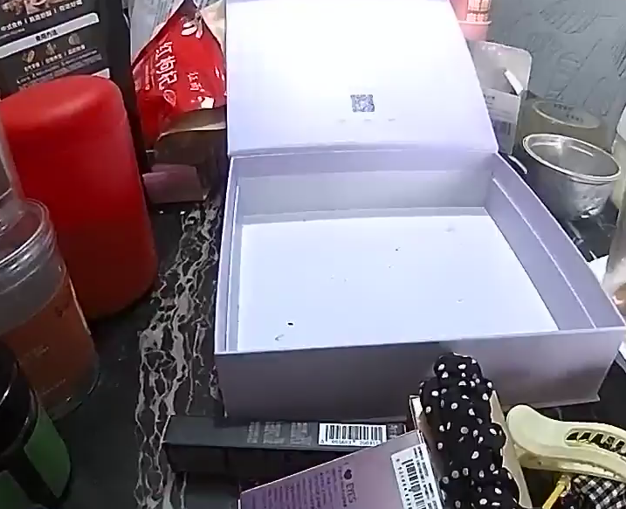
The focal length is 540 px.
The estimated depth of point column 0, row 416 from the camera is 7.6 inches.
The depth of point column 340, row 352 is 9.7 inches.
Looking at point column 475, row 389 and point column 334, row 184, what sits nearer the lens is point column 475, row 389.
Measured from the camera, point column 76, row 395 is 11.1 inches away.
